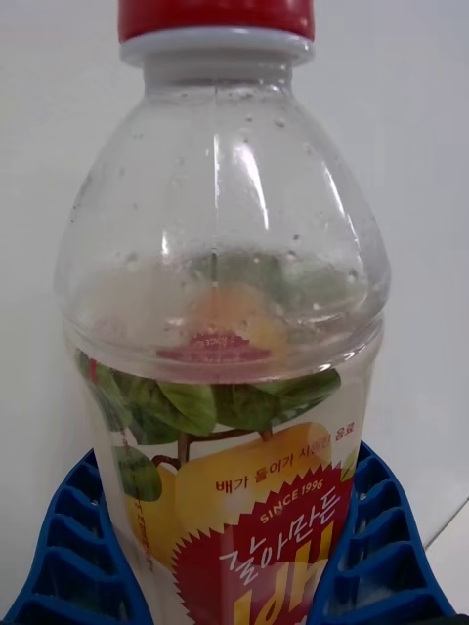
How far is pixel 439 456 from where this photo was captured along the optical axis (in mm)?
464

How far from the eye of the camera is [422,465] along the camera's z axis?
1.451 ft

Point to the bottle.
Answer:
[223,322]

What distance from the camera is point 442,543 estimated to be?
1.755 ft

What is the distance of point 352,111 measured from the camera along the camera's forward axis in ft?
0.77

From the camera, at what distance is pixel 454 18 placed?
267 millimetres
